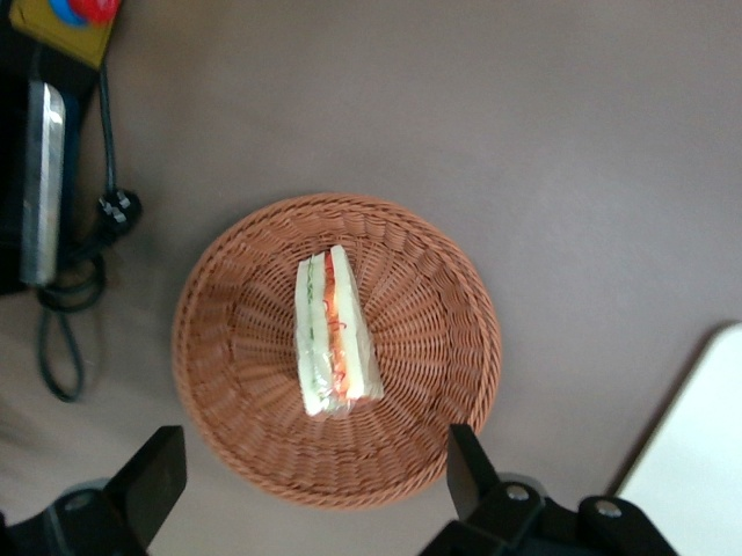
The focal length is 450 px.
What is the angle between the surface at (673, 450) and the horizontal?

1°

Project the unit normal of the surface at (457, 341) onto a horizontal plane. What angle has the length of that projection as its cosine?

29°

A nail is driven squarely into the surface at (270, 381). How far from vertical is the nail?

8°

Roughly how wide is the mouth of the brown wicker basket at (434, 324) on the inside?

10.8 inches

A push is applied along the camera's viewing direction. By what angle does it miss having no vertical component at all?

82°

